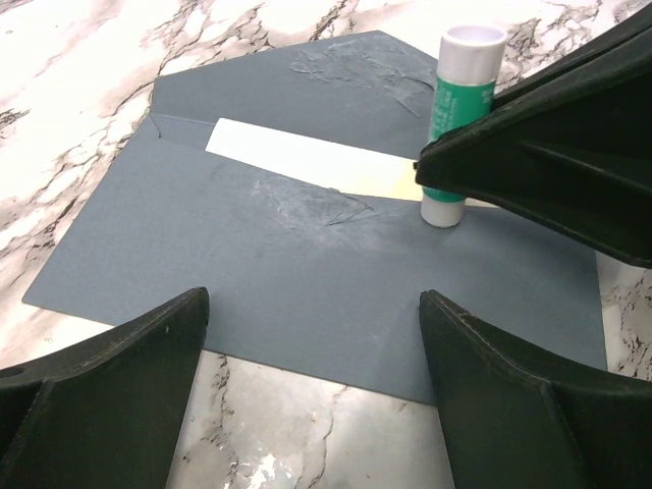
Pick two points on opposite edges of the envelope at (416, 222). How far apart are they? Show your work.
True span ≈ 22.0 cm
Edge pixels: (125, 147), (595, 268)
Span in the image = √((595 - 125)² + (268 - 147)²) = 485 px
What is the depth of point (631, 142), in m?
0.11
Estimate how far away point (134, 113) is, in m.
0.21
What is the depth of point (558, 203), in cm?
13.0
